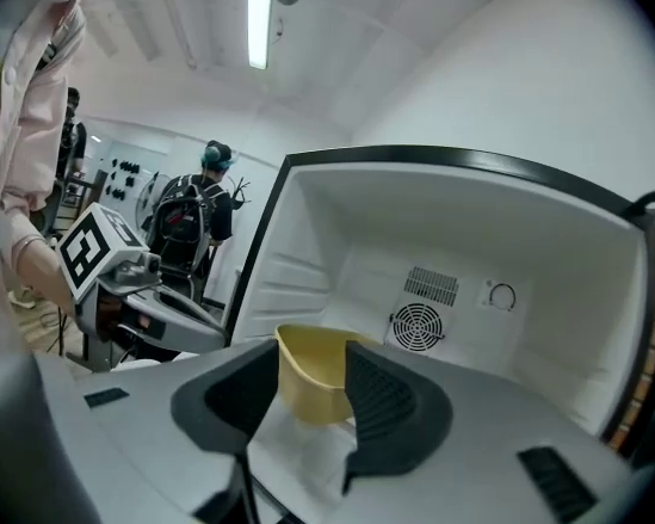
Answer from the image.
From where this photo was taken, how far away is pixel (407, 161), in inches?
5.5 in, roughly.
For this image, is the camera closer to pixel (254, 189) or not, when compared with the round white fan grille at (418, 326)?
No.
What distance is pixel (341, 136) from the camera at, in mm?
Roughly 2476 mm.
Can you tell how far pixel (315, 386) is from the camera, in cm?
The depth is 12.2 cm.
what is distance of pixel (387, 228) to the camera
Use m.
Somewhere near 0.298 m.
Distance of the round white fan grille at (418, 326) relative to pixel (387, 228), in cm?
Roughly 17.3 cm in a straight line.
